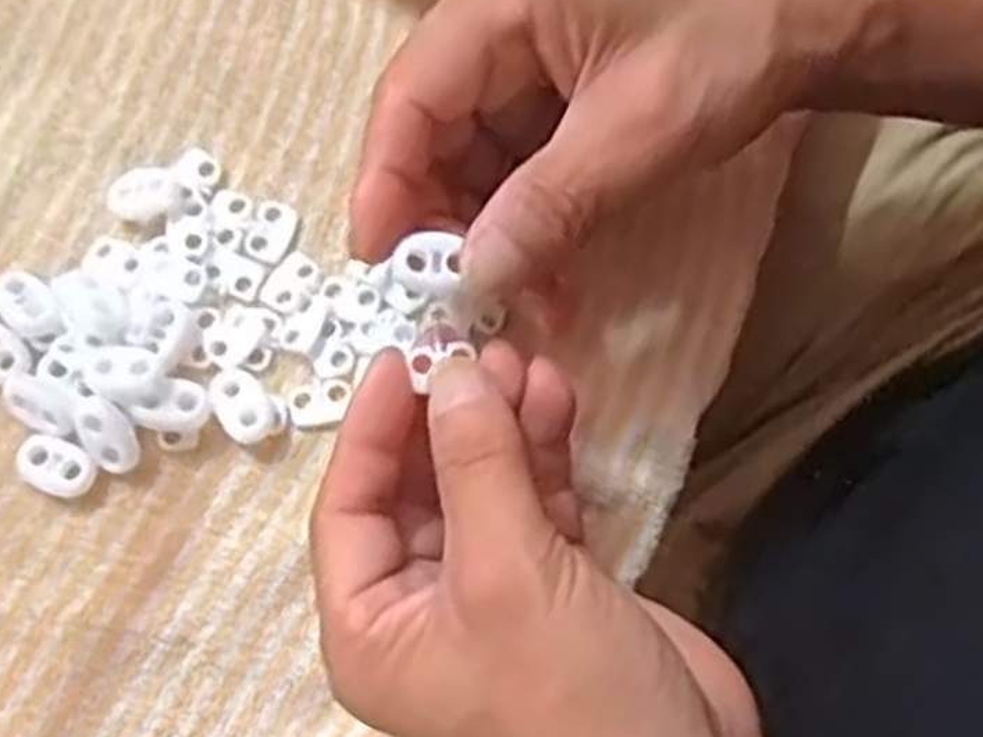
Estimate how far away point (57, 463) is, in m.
0.310
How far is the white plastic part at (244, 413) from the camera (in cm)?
31.9
